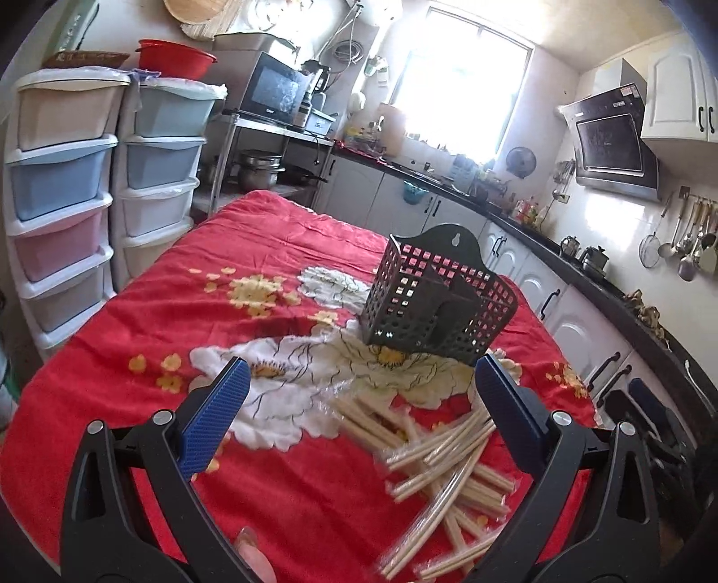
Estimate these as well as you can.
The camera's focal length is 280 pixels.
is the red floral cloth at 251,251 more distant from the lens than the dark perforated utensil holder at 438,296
yep

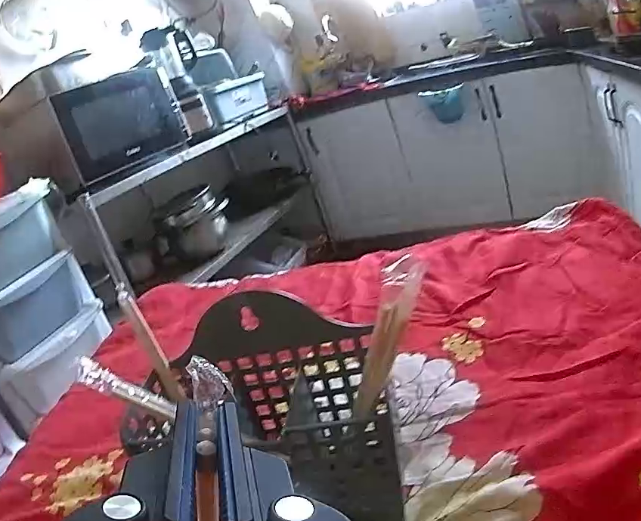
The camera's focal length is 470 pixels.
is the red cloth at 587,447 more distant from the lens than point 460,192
nope

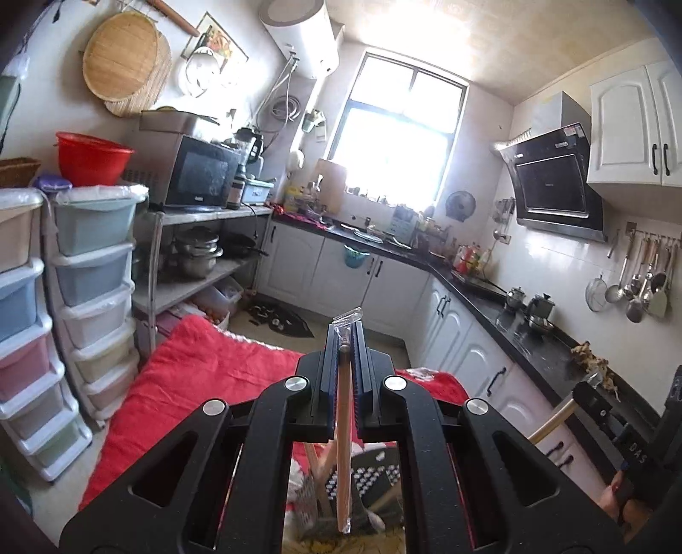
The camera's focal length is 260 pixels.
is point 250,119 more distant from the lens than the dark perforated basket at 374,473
yep

